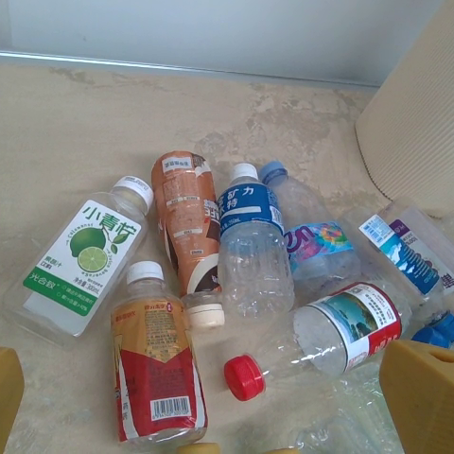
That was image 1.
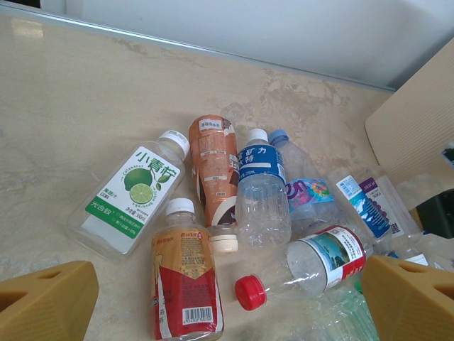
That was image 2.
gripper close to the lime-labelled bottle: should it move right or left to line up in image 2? Left.
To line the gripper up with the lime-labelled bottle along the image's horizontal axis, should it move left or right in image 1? Left.
